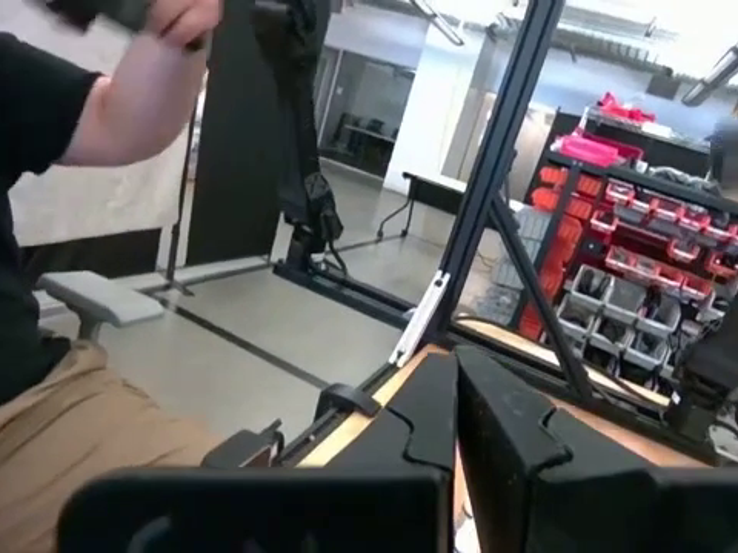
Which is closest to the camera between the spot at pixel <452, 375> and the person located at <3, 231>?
spot at pixel <452, 375>

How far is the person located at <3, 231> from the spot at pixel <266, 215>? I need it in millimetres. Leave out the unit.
2633

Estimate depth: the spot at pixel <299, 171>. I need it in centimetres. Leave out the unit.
69.6

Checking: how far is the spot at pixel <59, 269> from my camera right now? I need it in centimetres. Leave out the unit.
210.7

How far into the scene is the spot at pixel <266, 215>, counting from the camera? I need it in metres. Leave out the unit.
3.181

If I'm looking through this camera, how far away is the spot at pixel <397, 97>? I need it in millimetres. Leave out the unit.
4646

